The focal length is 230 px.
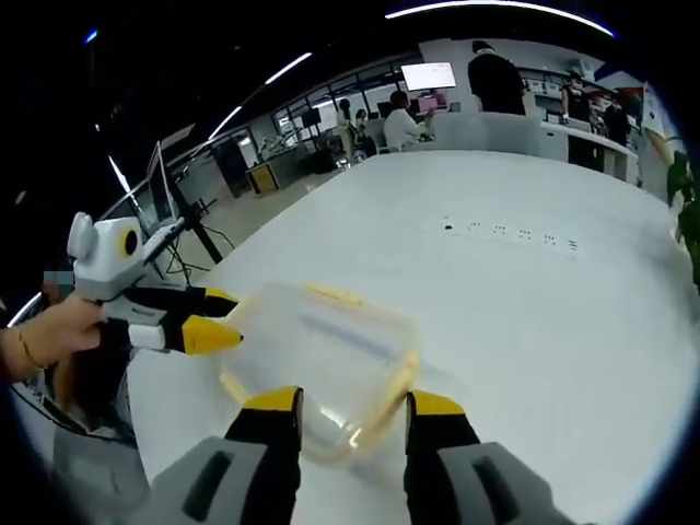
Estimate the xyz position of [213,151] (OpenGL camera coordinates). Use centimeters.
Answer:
(-330.9, 306.2, -419.0)

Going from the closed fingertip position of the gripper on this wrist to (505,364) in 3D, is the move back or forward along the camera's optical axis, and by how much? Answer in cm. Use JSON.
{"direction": "forward", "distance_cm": 2.7}

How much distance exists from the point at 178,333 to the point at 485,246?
34.3 centimetres

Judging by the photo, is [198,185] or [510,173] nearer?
[510,173]

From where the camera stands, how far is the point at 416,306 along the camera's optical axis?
236 mm

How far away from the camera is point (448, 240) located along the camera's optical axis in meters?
0.301

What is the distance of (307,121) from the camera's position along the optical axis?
3.432 m

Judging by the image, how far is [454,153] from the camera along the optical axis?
0.628 m

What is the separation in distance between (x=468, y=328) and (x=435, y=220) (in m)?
0.210

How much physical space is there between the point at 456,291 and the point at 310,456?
213mm

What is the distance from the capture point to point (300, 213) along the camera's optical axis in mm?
565

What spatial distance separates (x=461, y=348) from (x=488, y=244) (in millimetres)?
163

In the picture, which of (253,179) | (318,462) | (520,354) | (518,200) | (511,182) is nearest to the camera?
(318,462)

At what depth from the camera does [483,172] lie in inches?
17.69

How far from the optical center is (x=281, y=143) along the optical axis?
160.55 inches

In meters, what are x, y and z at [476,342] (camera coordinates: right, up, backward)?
(0.113, -0.058, -0.181)

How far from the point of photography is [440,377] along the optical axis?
171 millimetres

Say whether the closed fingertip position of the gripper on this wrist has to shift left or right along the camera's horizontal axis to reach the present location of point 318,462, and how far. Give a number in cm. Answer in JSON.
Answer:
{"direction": "left", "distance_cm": 3.6}

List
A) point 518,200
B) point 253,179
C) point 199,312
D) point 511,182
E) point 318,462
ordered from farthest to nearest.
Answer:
point 253,179
point 511,182
point 518,200
point 199,312
point 318,462

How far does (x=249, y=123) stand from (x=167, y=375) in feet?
20.292

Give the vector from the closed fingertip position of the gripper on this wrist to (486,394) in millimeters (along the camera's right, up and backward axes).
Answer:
(96, -37, -16)

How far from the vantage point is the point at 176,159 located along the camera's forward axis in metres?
3.620

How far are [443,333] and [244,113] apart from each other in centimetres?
638.0

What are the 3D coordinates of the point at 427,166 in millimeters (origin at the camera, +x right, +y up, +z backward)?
(214, 317, -573)

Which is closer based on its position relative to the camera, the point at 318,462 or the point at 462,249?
the point at 318,462

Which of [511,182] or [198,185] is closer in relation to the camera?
[511,182]

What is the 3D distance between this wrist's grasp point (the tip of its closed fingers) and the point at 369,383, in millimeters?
35
